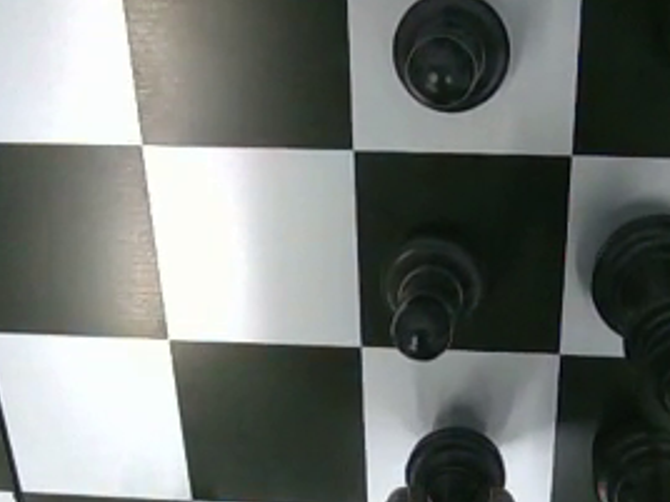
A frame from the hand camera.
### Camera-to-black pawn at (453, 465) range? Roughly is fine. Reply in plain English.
The estimated depth of the black pawn at (453, 465) from the camera is 151 millimeters.

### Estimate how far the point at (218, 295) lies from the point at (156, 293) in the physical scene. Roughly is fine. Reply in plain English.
Between the point at (156, 293) and the point at (218, 295), the distance is 10 millimeters.

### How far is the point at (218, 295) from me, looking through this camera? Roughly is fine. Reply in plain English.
The camera is separated from the point at (218, 295) by 159 millimeters.

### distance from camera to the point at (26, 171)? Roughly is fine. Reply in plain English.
Seen from the camera, the point at (26, 171) lies at a depth of 158 millimeters.

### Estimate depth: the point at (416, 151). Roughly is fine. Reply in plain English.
The camera depth at the point at (416, 151) is 145 millimeters.

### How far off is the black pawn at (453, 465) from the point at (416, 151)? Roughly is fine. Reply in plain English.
Measured in 3D, the distance from the point at (416, 151) to the black pawn at (453, 465) is 49 millimeters.

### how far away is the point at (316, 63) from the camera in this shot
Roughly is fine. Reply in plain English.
Seen from the camera, the point at (316, 63) lies at a depth of 144 millimeters.

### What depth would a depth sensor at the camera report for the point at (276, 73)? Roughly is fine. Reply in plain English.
The z-distance from the camera to the point at (276, 73) is 145 millimeters.

